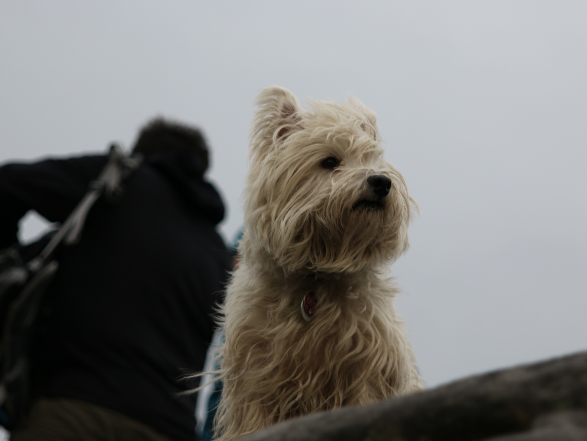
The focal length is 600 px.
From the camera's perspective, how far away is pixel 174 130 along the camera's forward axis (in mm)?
3397

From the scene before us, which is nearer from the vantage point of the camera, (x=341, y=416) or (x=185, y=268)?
(x=341, y=416)

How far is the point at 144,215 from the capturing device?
2820mm

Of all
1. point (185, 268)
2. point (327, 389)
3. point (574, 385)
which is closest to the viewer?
point (574, 385)

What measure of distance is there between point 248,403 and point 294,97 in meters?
1.35

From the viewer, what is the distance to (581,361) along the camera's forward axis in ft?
4.22

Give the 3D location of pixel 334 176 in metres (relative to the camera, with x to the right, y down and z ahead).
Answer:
(0.16, -0.17, 2.39)

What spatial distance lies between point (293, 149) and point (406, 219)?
54 centimetres

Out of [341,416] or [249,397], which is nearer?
[341,416]

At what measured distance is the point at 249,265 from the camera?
8.45 ft

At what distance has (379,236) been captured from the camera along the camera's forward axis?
2340 millimetres

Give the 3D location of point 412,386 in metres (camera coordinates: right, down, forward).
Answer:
(0.48, 0.67, 2.46)

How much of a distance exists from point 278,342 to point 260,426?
0.32 meters

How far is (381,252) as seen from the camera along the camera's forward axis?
2391 mm

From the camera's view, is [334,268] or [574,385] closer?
[574,385]

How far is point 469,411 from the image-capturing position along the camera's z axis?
4.01 feet

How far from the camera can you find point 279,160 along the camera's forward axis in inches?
99.0

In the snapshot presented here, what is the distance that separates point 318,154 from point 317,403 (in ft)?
3.18

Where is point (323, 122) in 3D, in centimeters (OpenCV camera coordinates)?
(13, -41, 254)

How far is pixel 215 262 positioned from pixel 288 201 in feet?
2.55

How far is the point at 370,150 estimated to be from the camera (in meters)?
2.45

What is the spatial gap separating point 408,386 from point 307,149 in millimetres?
1029

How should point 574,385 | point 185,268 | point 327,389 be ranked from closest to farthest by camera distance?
point 574,385, point 327,389, point 185,268
